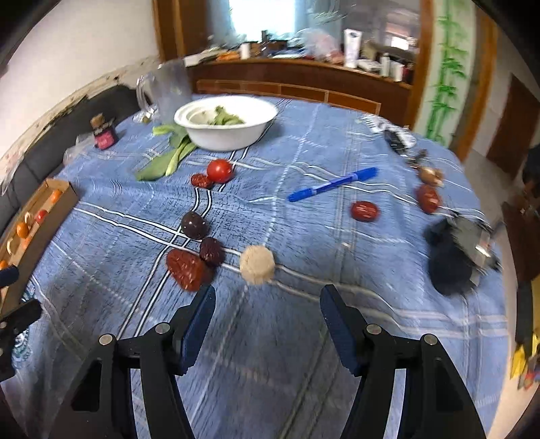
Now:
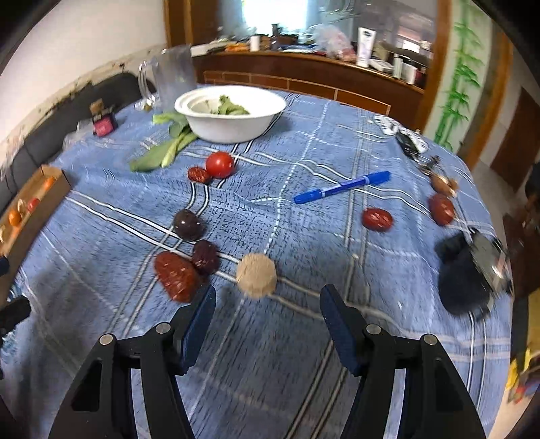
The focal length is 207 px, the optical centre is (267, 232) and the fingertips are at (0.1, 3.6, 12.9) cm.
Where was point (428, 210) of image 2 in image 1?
[415, 200]
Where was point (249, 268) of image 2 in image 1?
[250, 259]
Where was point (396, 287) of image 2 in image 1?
[385, 271]
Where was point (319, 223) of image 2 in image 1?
[311, 217]
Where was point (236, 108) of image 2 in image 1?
[231, 118]
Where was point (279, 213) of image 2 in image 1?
[275, 211]
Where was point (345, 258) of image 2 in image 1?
[336, 246]
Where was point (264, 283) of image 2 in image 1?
[264, 271]
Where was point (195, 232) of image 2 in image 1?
[201, 231]
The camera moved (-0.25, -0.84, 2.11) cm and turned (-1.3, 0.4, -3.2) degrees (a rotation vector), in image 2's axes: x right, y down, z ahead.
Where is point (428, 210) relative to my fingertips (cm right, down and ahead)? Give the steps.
Same point in image 1: (415, 200)
Lens distortion: too large to triangulate
Estimated depth ≈ 19.2 cm
Right of the camera ≈ 19.3 cm
Down from the camera ≈ -2.7 cm
Offset = (right, down, depth) − fingertips = (19.3, -2.7, 19.2) − (0.1, 3.6, 12.9) = (19.2, -6.3, 6.3) cm
If I closed now, would that point be between the fingertips? no
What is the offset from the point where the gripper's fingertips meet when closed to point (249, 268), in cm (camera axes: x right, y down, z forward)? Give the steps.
Same point in image 1: (250, 259)
Lens distortion: small
Corrected for the turn = (250, 259) rotated by (1.3, -0.4, 3.2) degrees = (247, 253)
Disparity in y = 253 − 268 = -15 px
Pixels from centre = 253 − 232 = 21 px
Depth = (focal length × move down − pixels from centre × move ahead) / disparity = (207 × (-0.84) − 21 × 2.11) / (-15) = (-173.88 − 44.31) / (-15) = -218.19 / (-15) = 14.5 cm
Right of the camera = (x − centre x) × depth / focal length = (249 − 267) × 14.5 / 207 = -1.3 cm
Down from the camera = (y − centre y) × depth / focal length = (268 − 232) × 14.5 / 207 = 2.5 cm
Offset = (right, down, depth) − fingertips = (-1.3, 2.5, 14.5) − (0.1, 3.6, 12.9) = (-1.4, -1.1, 1.6) cm
If I closed now, would that point be between the fingertips? no
